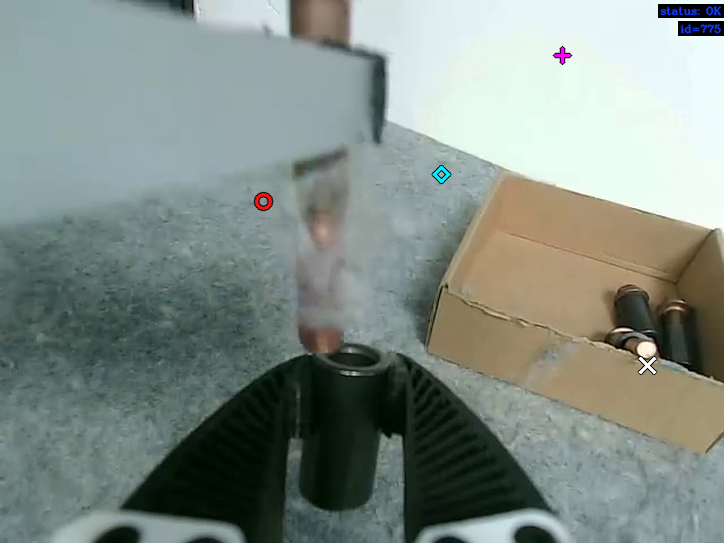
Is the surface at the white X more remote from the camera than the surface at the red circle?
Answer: no
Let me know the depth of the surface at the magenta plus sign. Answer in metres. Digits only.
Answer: 0.42
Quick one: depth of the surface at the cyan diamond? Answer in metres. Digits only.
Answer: 0.47
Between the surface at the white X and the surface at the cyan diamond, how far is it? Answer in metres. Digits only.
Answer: 0.28
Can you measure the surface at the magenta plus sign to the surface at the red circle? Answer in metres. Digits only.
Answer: 0.27
